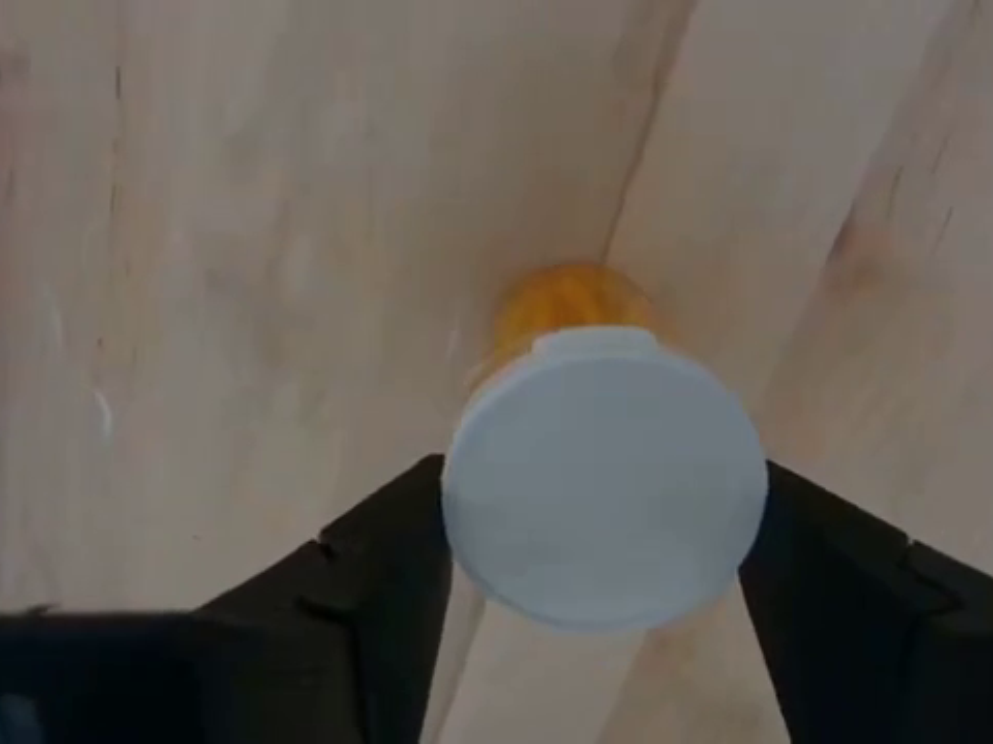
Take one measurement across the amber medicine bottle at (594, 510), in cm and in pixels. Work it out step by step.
Physical span ≈ 4.7 cm
Edges: (552, 625), (659, 337)
Apparent span = √((659 - 552)² + (625 - 337)²) = 307 px
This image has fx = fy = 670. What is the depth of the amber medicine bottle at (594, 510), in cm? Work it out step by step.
Depth = focal length × physical span / apparent span = 670 × 4.7 / 307 = 10.3 cm
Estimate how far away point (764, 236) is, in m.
0.15
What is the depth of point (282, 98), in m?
0.14
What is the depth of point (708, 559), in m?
0.10
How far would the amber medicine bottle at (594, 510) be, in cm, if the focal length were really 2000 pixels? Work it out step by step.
Depth = focal length × physical span / apparent span = 2000 × 4.7 / 307 = 30.6 cm
